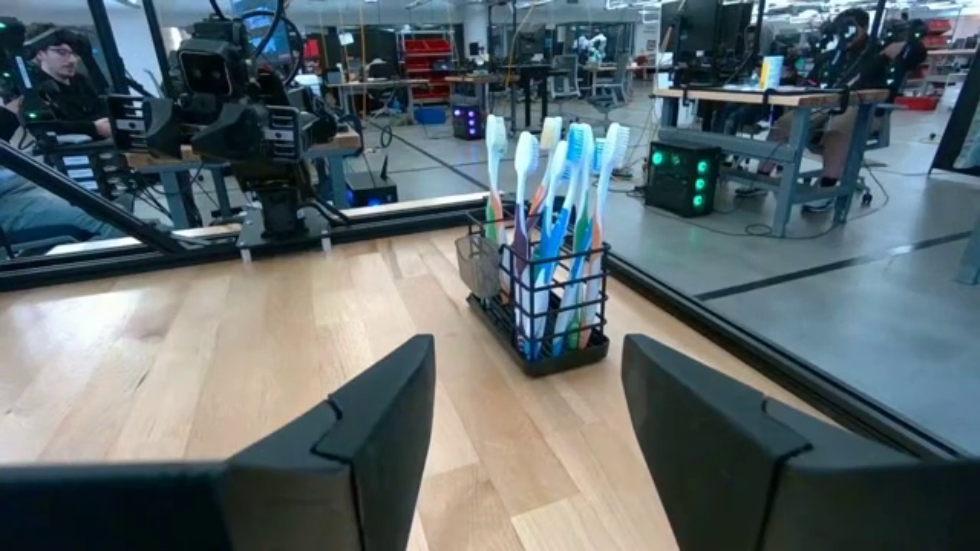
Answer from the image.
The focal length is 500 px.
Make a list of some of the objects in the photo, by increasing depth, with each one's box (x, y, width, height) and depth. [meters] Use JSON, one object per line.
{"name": "toothbrush", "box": [577, 122, 52, 227], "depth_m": 0.377}
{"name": "toothbrush", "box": [511, 132, 28, 196], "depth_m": 0.381}
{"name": "black wire basket", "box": [456, 210, 153, 167], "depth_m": 0.394}
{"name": "toothbrush", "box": [553, 124, 43, 233], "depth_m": 0.401}
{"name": "wooden workbench", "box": [0, 228, 799, 323], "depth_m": 0.442}
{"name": "toothbrush", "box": [530, 116, 32, 98], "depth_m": 0.453}
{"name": "toothbrush", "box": [485, 115, 23, 131], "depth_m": 0.464}
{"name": "wooden workbench", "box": [652, 89, 236, 18], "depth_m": 2.931}
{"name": "black computer tower", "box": [645, 142, 76, 75], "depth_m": 3.386}
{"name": "office chair", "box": [596, 55, 33, 49], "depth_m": 5.396}
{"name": "office chair", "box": [548, 55, 32, 44], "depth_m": 5.559}
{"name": "office chair", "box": [368, 60, 29, 59], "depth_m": 5.579}
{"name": "black computer tower", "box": [452, 104, 33, 37], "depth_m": 5.857}

